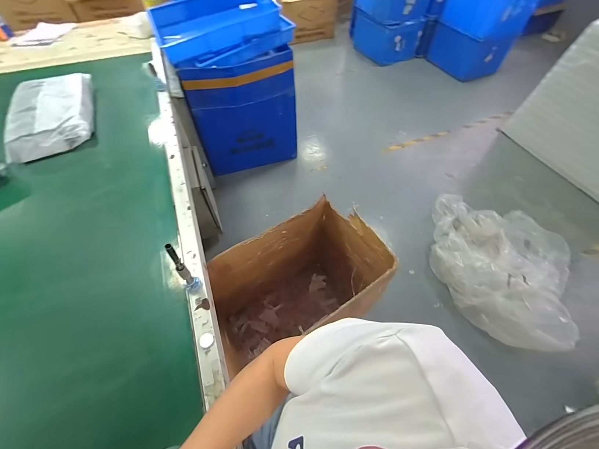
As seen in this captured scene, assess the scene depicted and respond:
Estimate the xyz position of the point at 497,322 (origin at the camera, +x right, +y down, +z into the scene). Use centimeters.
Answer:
(90.2, 44.6, 115.7)

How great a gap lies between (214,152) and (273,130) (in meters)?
0.399

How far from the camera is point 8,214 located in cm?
73.9

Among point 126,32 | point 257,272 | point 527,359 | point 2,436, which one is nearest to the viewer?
point 2,436

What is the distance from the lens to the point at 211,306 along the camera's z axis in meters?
0.606

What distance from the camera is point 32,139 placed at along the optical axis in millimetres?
816

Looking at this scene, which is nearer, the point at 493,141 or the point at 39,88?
the point at 39,88

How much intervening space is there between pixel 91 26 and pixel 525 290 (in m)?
2.803

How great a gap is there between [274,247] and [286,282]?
1.181 ft

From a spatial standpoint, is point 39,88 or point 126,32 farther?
point 126,32

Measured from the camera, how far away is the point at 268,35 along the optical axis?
51.45 inches

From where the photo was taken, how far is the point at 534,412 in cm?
113.7

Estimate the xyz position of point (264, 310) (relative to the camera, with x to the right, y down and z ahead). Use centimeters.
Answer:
(-17.4, 42.0, 124.4)

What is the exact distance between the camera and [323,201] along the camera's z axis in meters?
0.903

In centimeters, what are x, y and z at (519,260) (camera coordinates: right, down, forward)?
(110.0, 18.0, 126.6)

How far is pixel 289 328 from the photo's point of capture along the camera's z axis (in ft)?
3.951

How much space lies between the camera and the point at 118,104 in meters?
1.313

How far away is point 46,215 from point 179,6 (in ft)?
4.336

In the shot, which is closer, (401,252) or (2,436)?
(2,436)

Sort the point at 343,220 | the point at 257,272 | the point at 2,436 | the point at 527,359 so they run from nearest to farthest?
the point at 2,436, the point at 343,220, the point at 257,272, the point at 527,359

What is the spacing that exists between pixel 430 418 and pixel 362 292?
0.532 metres

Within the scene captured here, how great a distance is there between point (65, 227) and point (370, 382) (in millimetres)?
897

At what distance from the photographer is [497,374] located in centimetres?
119.2
